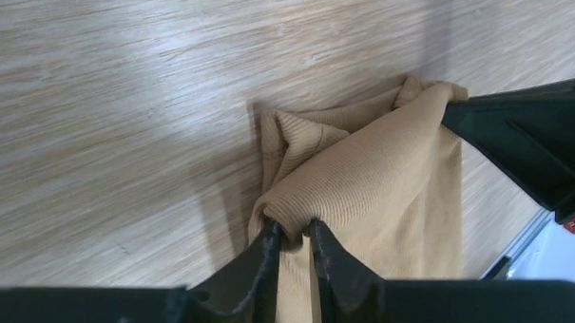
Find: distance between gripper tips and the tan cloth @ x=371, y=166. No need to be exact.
0.05 m

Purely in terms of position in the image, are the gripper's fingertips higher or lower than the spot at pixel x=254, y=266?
higher

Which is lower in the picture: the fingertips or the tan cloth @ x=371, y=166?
the fingertips

